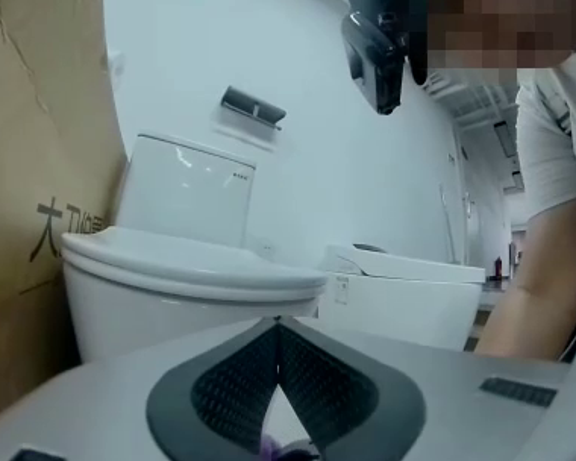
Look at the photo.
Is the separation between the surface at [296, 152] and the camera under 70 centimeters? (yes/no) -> No
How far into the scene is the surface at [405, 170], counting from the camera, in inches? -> 64.9
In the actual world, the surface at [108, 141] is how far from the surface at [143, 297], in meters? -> 0.363
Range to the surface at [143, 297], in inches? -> 5.9
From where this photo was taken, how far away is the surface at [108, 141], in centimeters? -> 33.9
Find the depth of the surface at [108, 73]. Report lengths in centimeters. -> 22.1
